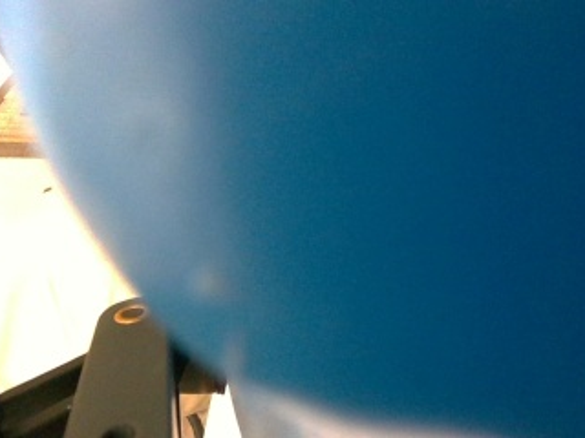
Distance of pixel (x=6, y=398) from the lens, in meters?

0.065 m.

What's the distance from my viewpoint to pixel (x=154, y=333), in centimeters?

7.3 cm.

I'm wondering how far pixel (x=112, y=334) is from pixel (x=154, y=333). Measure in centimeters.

0.7 cm.

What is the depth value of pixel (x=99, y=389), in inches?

2.3 in.

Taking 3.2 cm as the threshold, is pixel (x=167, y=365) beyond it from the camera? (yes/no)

Yes.

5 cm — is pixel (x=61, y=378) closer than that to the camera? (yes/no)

No.

